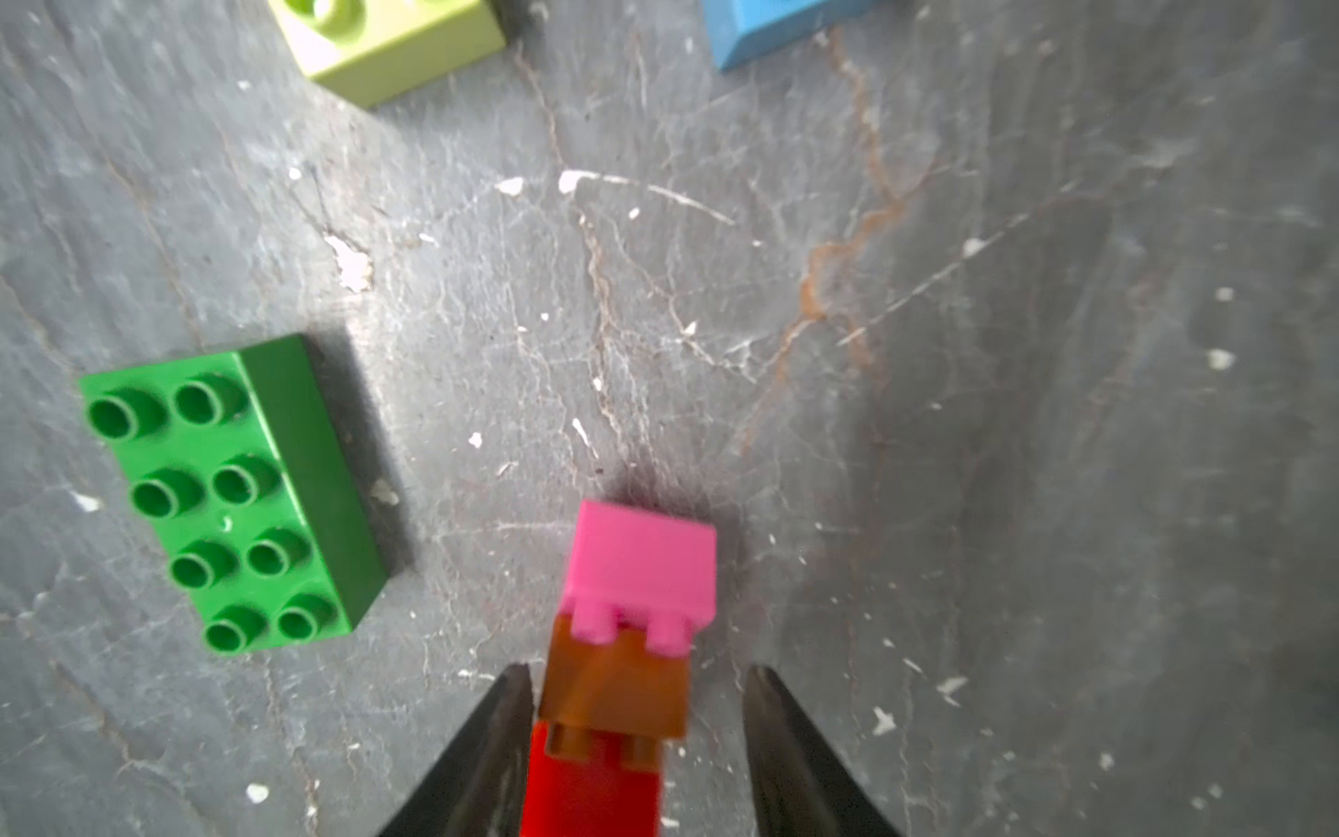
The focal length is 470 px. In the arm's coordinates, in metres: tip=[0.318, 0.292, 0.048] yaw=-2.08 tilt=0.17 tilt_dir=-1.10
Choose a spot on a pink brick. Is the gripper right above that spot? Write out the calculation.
Pink brick: at (644, 559)
Spot straight below the gripper: (647, 681)
Offset right in the picture: about 0.000 m
Offset up in the picture: about 0.020 m
Picture right, in the arm's axes = (cos(yaw), sin(yaw)) = (cos(-2.08), sin(-2.08)) = (-0.487, -0.873)
Picture up, in the arm's axes = (-sin(yaw), cos(yaw)) = (0.873, -0.487)
Move = offset right * picture right + offset up * picture up = 0.000 * (-0.487, -0.873) + 0.020 * (0.873, -0.487) = (0.017, -0.010) m
Goal = tip + move = (0.318, 0.292) + (0.017, -0.010) = (0.335, 0.282) m
Distance to move = sqrt(0.017^2 + (-0.010)^2) = 0.01972 m
Lined up (within 0.02 m)? 0.01972 < 0.02, so yes
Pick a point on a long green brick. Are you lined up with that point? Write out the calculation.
Long green brick: at (216, 431)
Spot straight below the gripper: (647, 681)
Offset right in the picture: about -0.085 m
Offset up in the picture: about 0.046 m
Picture right, in the arm's axes = (cos(yaw), sin(yaw)) = (cos(-2.08), sin(-2.08)) = (-0.487, -0.873)
Picture up, in the arm's axes = (-sin(yaw), cos(yaw)) = (0.873, -0.487)
Move = offset right * picture right + offset up * picture up = -0.085 * (-0.487, -0.873) + 0.046 * (0.873, -0.487) = (0.082, 0.052) m
Goal = tip + move = (0.318, 0.292) + (0.082, 0.052) = (0.400, 0.344) m
Distance to move = sqrt(0.082^2 + 0.052^2) = 0.097 m
Lined up (within 0.02 m)? 0.097 >= 0.02, so no
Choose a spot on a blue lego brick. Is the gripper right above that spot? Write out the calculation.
Blue lego brick: at (774, 30)
Spot straight below the gripper: (647, 681)
Offset right in the picture: about 0.024 m
Offset up in the picture: about 0.113 m
Picture right, in the arm's axes = (cos(yaw), sin(yaw)) = (cos(-2.08), sin(-2.08)) = (-0.487, -0.873)
Picture up, in the arm's axes = (-sin(yaw), cos(yaw)) = (0.873, -0.487)
Move = offset right * picture right + offset up * picture up = 0.024 * (-0.487, -0.873) + 0.113 * (0.873, -0.487) = (0.087, -0.076) m
Goal = tip + move = (0.318, 0.292) + (0.087, -0.076) = (0.405, 0.216) m
Distance to move = sqrt(0.087^2 + (-0.076)^2) = 0.116 m
Lined up (within 0.02 m)? 0.116 >= 0.02, so no
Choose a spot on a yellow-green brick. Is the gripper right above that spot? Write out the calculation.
Yellow-green brick: at (369, 47)
Spot straight below the gripper: (647, 681)
Offset right in the picture: about -0.044 m
Offset up in the picture: about 0.107 m
Picture right, in the arm's axes = (cos(yaw), sin(yaw)) = (cos(-2.08), sin(-2.08)) = (-0.487, -0.873)
Picture up, in the arm's axes = (-sin(yaw), cos(yaw)) = (0.873, -0.487)
Move = offset right * picture right + offset up * picture up = -0.044 * (-0.487, -0.873) + 0.107 * (0.873, -0.487) = (0.115, -0.014) m
Goal = tip + move = (0.318, 0.292) + (0.115, -0.014) = (0.433, 0.278) m
Distance to move = sqrt(0.115^2 + (-0.014)^2) = 0.116 m
Lined up (within 0.02 m)? 0.116 >= 0.02, so no
